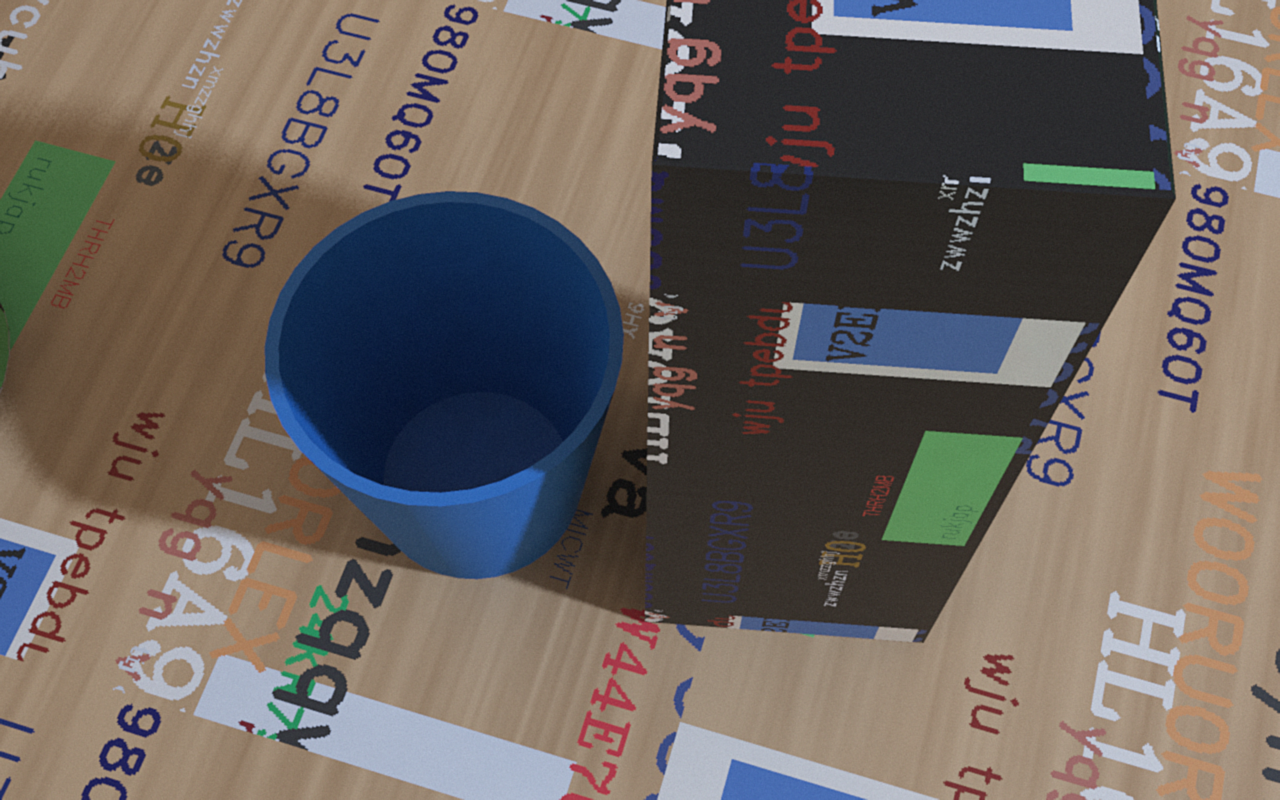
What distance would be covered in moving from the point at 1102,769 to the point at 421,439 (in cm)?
18.8

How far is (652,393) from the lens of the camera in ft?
0.855

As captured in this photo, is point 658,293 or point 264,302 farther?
point 264,302

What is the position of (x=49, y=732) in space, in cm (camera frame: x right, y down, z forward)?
(-14.3, 8.0, 36.2)

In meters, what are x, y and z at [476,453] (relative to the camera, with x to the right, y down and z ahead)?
(-0.043, 0.014, 0.391)

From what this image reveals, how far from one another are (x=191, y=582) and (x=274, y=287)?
87 millimetres

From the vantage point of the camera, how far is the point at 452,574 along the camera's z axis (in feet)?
1.234

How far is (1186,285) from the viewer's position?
0.419 meters

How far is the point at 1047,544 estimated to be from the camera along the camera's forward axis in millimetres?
384

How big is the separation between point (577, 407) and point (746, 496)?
83 mm

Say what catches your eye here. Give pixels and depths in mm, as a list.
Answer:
- box (877, 286): 223 mm

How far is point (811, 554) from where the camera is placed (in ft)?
1.062

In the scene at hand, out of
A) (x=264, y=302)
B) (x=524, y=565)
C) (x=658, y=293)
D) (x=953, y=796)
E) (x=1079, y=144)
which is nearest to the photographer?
(x=1079, y=144)

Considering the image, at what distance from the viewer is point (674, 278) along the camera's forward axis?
0.226 meters

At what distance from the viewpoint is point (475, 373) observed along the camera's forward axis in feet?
1.287

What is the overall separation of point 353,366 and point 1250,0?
0.301 metres

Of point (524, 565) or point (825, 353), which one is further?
point (524, 565)

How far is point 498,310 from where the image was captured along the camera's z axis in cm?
36.9
